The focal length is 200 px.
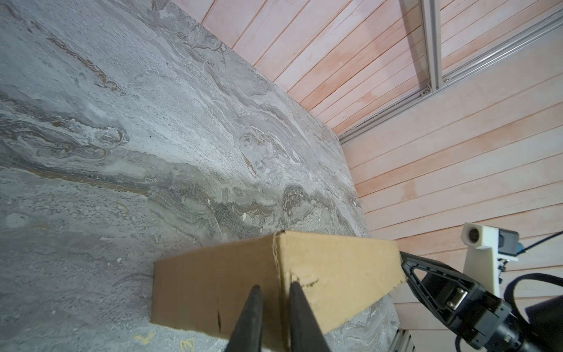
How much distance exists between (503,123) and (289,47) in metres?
0.708

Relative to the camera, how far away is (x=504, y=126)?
24.38 inches

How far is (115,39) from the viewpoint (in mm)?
251

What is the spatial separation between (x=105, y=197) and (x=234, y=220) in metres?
0.149

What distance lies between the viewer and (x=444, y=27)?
547 mm

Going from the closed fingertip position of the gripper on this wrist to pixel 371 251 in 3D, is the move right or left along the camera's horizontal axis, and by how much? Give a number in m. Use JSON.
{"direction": "right", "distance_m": 0.096}

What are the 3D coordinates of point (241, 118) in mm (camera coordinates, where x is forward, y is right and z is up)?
(391, -68, 117)

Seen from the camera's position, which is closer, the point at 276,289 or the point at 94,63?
the point at 276,289

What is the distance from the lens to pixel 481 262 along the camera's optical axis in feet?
0.897

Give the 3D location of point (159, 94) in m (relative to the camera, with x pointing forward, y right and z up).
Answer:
(0.270, -0.158, 0.111)

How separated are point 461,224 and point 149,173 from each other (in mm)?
884

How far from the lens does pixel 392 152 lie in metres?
0.800

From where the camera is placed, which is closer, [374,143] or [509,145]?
[509,145]

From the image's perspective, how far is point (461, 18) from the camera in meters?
0.535

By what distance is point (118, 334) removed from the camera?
16.1 centimetres

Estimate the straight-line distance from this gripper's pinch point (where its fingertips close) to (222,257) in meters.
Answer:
0.040

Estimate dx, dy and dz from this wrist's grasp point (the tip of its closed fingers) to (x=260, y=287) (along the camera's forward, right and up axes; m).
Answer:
(-0.003, -0.006, 0.005)

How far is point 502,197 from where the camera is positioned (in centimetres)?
60.4

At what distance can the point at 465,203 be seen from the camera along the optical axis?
0.652 metres

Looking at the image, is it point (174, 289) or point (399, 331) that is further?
point (399, 331)

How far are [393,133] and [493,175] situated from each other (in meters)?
0.323

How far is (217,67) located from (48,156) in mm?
303

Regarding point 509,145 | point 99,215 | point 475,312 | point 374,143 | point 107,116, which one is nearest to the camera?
point 99,215

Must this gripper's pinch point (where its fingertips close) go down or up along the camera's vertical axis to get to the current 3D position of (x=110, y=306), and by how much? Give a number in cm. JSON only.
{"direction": "down", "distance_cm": 4.6}

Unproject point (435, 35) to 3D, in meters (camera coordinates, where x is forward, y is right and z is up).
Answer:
(0.505, 0.410, 0.350)

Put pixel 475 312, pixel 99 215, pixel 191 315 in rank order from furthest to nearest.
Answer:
pixel 475 312 > pixel 99 215 > pixel 191 315

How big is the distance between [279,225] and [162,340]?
22.2 centimetres
